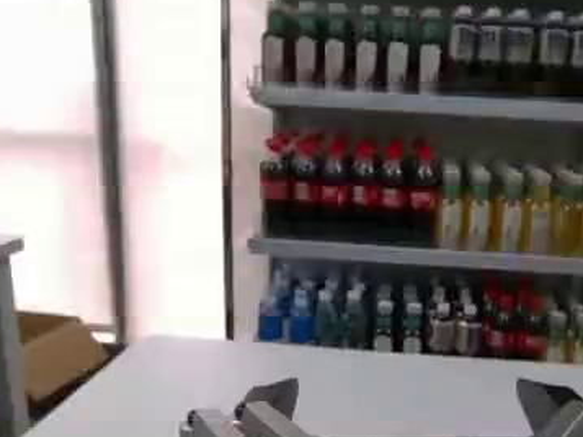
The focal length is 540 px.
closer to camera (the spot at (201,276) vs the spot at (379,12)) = spot at (379,12)
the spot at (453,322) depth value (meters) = 1.3
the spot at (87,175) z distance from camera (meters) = 2.1
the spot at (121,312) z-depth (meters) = 2.2
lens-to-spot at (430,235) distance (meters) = 1.3
